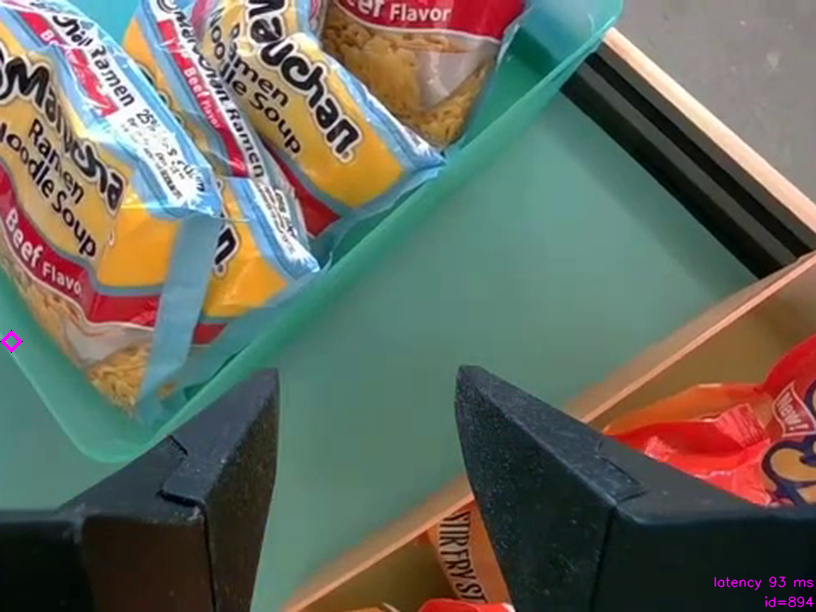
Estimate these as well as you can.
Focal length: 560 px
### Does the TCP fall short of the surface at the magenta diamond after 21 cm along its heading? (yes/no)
No

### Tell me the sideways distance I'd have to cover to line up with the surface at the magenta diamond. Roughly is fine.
Approximately 12 cm left.

